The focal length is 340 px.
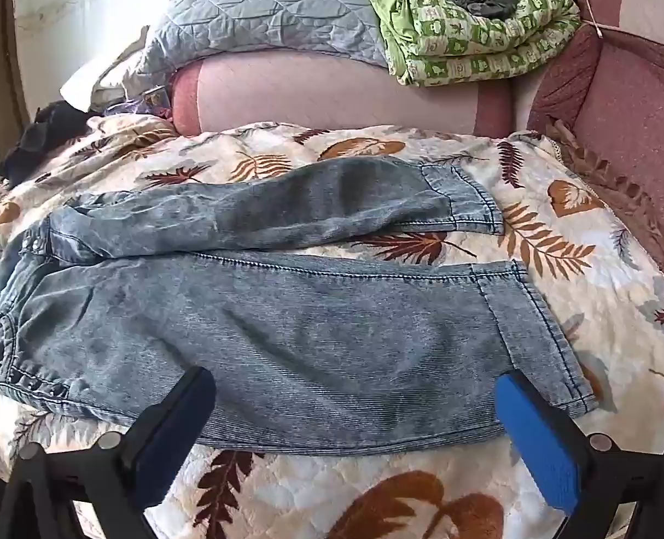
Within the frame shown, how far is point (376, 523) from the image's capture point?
0.155 metres

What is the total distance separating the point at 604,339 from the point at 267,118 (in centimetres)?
71.4

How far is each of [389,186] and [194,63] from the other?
0.603 m

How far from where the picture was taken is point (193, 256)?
0.323 m

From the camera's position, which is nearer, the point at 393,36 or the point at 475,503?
the point at 475,503

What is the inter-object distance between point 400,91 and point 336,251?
473 millimetres

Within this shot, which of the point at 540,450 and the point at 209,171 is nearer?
the point at 540,450

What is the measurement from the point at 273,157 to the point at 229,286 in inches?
11.95

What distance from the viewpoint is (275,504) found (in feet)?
0.541

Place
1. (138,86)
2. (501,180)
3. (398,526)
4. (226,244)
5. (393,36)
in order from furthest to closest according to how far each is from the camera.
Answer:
(138,86) > (393,36) > (501,180) > (226,244) > (398,526)

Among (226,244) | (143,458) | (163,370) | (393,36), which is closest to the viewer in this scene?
(143,458)

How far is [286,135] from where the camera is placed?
609 mm

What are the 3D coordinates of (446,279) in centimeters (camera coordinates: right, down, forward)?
(10.5, 0.9, 29.8)

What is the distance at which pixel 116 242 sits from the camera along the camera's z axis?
30.9 centimetres

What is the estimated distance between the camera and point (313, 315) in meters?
0.266

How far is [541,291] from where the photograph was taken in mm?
289

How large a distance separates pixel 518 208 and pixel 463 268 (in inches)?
7.27

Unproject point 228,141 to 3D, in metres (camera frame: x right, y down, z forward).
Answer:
(-0.197, -0.239, 0.580)

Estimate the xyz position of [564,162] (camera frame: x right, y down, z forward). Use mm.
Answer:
(485, -228, 554)

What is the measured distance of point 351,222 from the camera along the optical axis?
347mm

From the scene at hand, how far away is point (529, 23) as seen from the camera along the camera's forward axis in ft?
1.476

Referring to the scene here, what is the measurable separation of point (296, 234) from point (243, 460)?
21.7 cm

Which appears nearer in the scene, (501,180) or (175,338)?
(175,338)
